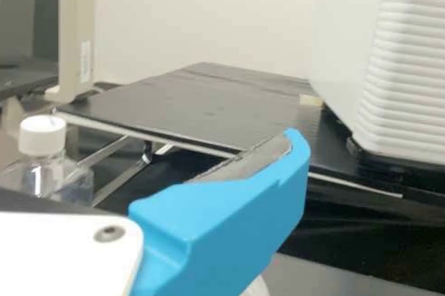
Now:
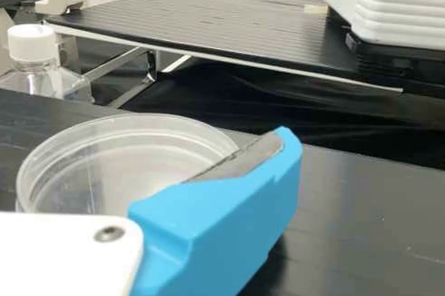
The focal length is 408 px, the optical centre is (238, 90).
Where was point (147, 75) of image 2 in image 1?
[142, 157]
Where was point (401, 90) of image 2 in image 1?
[401, 196]
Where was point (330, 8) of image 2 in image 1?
[325, 103]
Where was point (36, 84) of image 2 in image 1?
[41, 179]
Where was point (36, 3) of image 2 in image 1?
[47, 91]
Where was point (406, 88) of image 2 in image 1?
[405, 194]
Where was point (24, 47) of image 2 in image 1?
[35, 141]
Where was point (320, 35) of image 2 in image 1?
[318, 132]
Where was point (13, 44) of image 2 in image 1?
[24, 137]
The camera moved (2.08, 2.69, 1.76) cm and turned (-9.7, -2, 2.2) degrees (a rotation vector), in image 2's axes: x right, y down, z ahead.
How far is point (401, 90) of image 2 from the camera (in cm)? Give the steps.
In image 1: (401, 196)
Lens distortion: small
Corrected for the turn = (401, 196) rotated by (9.7, 2, -2.2) degrees = (416, 119)
Disparity in y = 119 - 90 = 29 px
Pixels from centre = 119 - 90 = 29 px
Depth = (focal length · move down - pixels from centre · move ahead) / disparity = (408 · 2.69 - 29 · 1.76) / 29 = (1097.52 - 51.04) / 29 = 1046.48 / 29 = 36.1 cm
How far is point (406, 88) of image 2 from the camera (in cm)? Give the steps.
In image 1: (405, 194)
Lens distortion: small
Corrected for the turn = (405, 194) rotated by (9.7, 2, -2.2) degrees = (420, 117)
Disparity in y = 117 - 88 = 29 px
Pixels from centre = 117 - 90 = 27 px
Depth = (focal length · move down - pixels from centre · move ahead) / disparity = (408 · 2.69 - 27 · 1.76) / 29 = (1097.52 - 47.52) / 29 = 1050 / 29 = 36.2 cm
